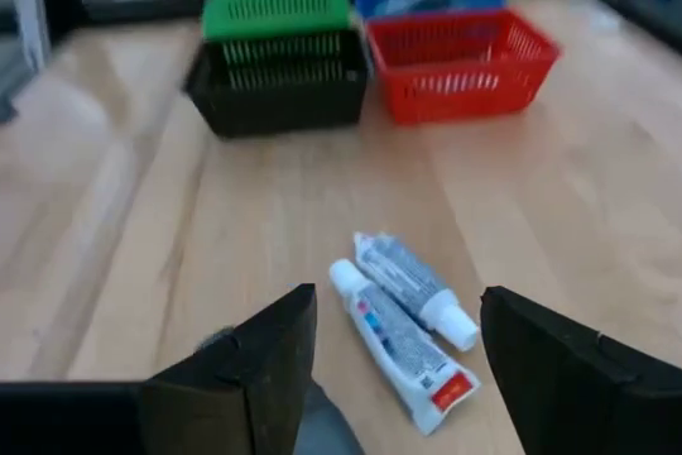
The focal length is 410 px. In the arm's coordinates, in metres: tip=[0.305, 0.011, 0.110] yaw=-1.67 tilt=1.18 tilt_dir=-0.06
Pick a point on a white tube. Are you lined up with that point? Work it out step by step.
White tube: at (435, 383)
Spot straight below the gripper: (399, 451)
Error right in the image ≈ 0.018 m
Error up in the image ≈ 0.024 m
Image right, in the arm's axes = (cos(yaw), sin(yaw)) = (cos(-1.67), sin(-1.67)) = (-0.099, -0.995)
Image up, in the arm's axes = (-sin(yaw), cos(yaw)) = (0.995, -0.099)
Move = error right * image right + error up * image up = 0.018 * (-0.099, -0.995) + 0.024 * (0.995, -0.099) = (0.022, -0.020) m
Target = tip + move = (0.305, 0.011) + (0.022, -0.020) = (0.327, -0.009) m
Distance to move = sqrt(0.022^2 + (-0.020)^2) = 0.030 m
Lined up (within 0.02 m)? 0.030 >= 0.02, so no
